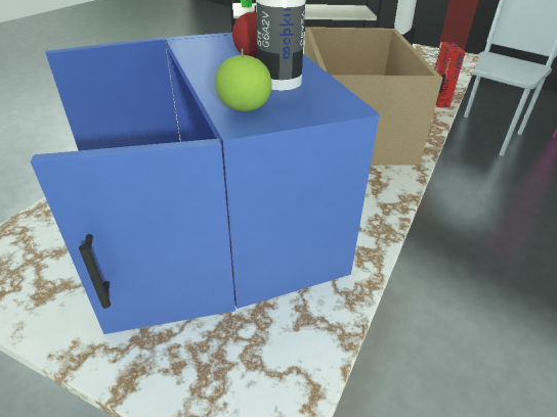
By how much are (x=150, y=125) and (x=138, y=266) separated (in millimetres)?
390

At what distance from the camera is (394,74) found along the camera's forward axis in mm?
1157

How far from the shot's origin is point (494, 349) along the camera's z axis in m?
1.458

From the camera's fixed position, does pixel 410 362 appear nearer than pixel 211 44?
No

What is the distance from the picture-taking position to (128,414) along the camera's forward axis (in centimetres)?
53.4

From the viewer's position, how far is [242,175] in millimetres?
516

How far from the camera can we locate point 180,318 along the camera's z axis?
0.640m

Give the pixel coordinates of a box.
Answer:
[448,71]

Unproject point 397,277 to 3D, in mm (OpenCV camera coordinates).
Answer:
(505, 293, 1729)

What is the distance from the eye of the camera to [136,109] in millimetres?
821

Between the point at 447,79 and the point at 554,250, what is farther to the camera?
the point at 554,250

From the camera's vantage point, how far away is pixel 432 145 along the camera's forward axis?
1.096m

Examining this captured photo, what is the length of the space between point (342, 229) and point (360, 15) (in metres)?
2.222

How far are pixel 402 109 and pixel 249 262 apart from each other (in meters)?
0.541

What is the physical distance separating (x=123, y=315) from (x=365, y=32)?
3.229 feet

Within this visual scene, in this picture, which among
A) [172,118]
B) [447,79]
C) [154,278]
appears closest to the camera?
[154,278]

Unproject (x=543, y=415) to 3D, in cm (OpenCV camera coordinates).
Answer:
(84.0, 65.8, 127.0)

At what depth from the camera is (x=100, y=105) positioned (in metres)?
0.785
